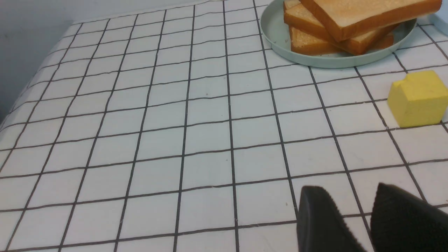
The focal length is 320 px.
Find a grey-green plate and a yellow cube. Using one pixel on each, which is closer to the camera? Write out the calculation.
Grey-green plate: at (276, 31), depth ≈ 44.8 cm
Yellow cube: at (418, 99), depth ≈ 27.3 cm
Compare the depths: 27.3 < 44.8
Closer: yellow cube
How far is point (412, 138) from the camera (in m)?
0.285
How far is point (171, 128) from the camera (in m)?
0.343
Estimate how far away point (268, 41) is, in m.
0.412
